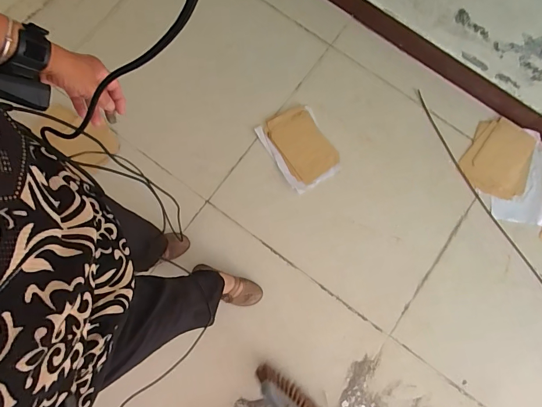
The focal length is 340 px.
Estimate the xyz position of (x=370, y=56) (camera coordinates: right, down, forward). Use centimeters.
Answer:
(44.2, -65.5, 153.1)

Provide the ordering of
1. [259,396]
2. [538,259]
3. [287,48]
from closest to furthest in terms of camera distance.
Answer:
[259,396]
[538,259]
[287,48]

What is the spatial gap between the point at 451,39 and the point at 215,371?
60.44 inches

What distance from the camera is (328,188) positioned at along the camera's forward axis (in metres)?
1.319

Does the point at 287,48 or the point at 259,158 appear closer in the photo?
the point at 259,158

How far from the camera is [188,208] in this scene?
4.287 feet

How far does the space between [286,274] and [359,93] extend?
0.838 meters

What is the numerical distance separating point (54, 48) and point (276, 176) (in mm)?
954

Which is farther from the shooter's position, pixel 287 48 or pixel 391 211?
pixel 287 48

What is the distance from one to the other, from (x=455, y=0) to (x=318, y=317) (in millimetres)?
1229

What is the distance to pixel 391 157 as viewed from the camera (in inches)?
53.87

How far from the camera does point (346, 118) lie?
1444 mm

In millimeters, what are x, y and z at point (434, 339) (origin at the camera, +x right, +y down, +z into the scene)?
(585, 487, 1230)

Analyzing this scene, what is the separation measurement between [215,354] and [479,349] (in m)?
0.947

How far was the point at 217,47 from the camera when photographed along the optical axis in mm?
1518

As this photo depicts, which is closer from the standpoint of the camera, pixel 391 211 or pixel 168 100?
pixel 391 211

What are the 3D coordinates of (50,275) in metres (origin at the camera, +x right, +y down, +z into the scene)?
(-0.161, 0.053, 0.252)

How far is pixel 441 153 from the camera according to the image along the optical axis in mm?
1401

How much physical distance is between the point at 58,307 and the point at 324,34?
1.646 meters

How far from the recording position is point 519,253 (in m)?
1.309

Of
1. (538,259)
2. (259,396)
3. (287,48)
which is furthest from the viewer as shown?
(287,48)

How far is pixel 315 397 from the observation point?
1.175m

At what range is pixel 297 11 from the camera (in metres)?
1.637
